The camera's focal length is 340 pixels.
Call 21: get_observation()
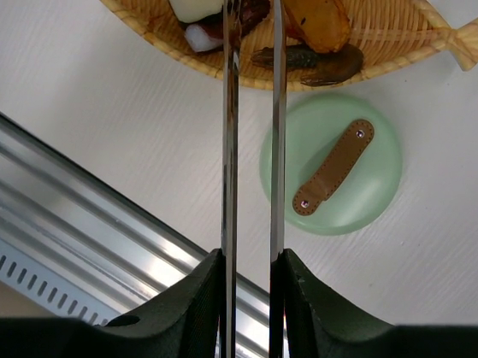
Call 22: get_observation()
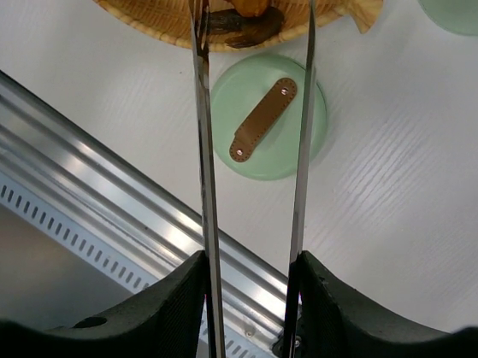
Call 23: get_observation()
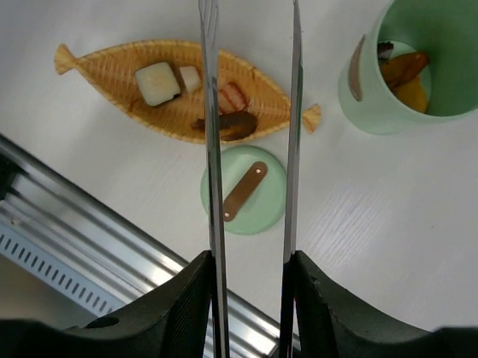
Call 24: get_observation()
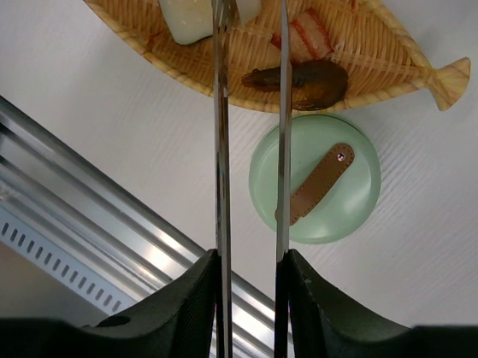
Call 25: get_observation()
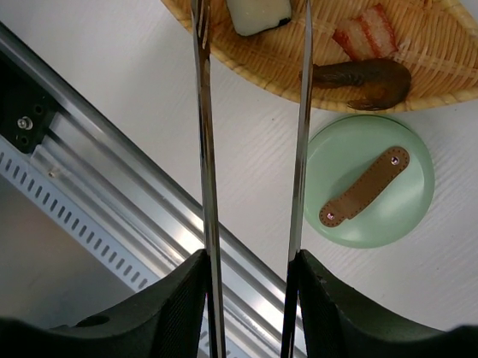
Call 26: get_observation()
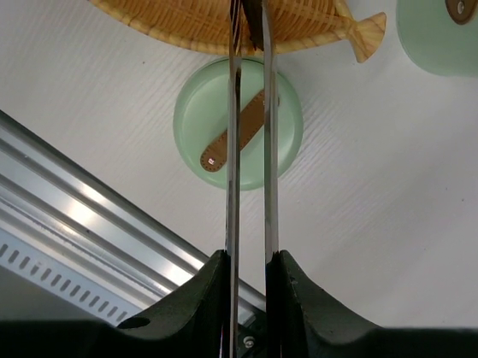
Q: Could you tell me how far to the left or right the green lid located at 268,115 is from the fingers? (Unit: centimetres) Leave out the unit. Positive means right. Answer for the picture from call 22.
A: +1.2
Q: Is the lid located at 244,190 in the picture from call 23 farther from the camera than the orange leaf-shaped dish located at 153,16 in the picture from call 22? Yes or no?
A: yes
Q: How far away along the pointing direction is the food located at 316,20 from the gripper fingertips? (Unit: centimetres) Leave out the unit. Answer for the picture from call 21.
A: 14.8
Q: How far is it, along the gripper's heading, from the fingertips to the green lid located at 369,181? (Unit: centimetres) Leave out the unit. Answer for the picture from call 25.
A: 8.9
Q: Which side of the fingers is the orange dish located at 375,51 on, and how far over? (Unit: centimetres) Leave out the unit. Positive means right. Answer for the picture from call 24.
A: +8.3
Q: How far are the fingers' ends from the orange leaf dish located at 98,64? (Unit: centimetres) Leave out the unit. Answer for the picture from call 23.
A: 33.0
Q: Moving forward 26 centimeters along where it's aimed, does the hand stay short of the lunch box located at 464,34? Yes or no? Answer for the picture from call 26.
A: no
